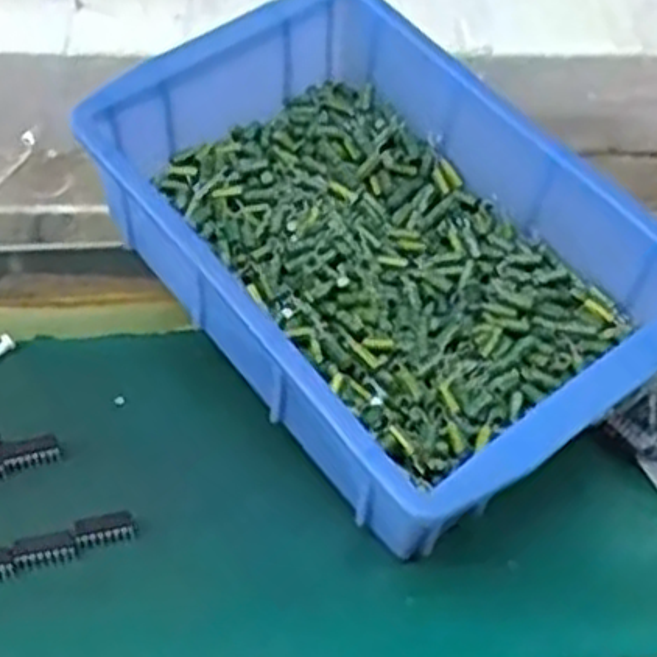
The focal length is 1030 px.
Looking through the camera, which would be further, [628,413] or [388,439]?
[628,413]

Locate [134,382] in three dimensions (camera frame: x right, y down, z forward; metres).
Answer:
(-0.075, 0.021, 0.394)

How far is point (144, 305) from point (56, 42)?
0.139 metres

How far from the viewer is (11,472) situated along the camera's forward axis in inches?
13.98

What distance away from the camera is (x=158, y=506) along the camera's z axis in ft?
1.147

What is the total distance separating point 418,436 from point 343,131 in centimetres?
14.2

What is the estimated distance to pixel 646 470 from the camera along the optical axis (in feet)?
1.192

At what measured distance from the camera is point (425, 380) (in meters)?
0.347

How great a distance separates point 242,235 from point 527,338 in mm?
110

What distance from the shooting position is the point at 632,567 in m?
0.341

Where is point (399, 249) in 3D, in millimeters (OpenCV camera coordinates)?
(27, -30, 390)

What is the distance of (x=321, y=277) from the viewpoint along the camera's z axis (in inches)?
14.52

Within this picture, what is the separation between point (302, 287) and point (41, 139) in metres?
0.196

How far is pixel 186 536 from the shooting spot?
343 millimetres

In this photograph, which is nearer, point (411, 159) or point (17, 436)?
point (17, 436)

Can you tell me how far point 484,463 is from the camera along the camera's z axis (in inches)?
11.57

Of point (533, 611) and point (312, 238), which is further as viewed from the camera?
point (312, 238)

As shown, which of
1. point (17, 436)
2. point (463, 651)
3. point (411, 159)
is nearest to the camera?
point (463, 651)

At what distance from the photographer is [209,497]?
1.160 ft

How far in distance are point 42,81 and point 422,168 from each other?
18.6cm

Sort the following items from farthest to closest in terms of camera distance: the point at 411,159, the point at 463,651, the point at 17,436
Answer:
the point at 411,159 > the point at 17,436 > the point at 463,651

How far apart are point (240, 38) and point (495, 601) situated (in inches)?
8.67

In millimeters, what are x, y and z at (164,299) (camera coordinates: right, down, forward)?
(-68, -12, 422)
